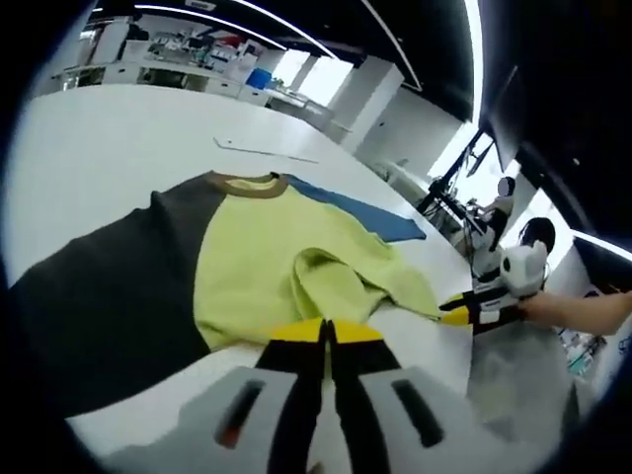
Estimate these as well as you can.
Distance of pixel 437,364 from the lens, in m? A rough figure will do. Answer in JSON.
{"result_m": 0.20}
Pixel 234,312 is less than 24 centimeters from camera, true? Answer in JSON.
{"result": true}
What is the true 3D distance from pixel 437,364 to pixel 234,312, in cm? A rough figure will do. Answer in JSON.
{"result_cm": 25}
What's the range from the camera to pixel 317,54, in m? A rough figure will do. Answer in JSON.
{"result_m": 4.84}
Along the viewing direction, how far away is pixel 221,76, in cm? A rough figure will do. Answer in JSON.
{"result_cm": 160}
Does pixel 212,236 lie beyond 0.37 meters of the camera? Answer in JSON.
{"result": false}
